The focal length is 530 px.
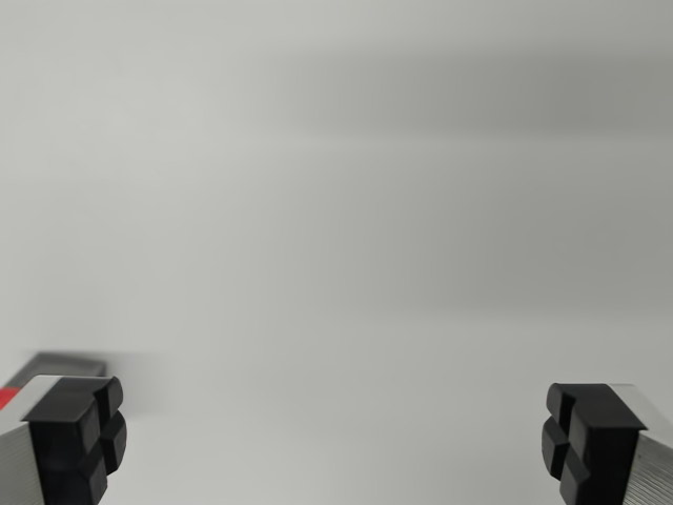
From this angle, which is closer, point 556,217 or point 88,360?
point 556,217

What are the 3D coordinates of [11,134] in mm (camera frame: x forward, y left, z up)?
(372, 231, 83)

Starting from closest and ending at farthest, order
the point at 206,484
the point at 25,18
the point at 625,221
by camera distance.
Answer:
the point at 25,18 < the point at 625,221 < the point at 206,484

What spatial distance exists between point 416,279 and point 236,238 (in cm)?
14.0

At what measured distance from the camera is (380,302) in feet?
1.35

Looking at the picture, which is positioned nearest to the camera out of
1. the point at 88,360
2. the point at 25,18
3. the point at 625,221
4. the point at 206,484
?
the point at 25,18

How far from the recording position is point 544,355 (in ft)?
1.40

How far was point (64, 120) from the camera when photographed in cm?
36.9

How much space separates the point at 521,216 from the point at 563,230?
0.111 feet

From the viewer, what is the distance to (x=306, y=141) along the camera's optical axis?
37.4 cm

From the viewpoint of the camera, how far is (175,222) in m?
0.39

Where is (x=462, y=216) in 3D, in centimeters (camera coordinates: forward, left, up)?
(39.1, -8.6, 2.8)

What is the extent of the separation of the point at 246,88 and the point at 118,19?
9.1 cm

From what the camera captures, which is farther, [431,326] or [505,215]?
[431,326]

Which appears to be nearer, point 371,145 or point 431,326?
point 371,145

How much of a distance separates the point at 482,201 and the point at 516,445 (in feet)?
0.71

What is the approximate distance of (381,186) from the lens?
0.38m

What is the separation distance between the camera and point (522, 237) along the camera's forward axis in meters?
0.40

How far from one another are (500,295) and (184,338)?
24.8 centimetres

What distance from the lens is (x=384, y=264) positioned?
40.3 cm

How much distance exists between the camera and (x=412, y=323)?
418mm

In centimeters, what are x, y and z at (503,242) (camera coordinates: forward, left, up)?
(39.8, -11.8, 0.9)

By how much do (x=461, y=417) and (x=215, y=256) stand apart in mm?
240
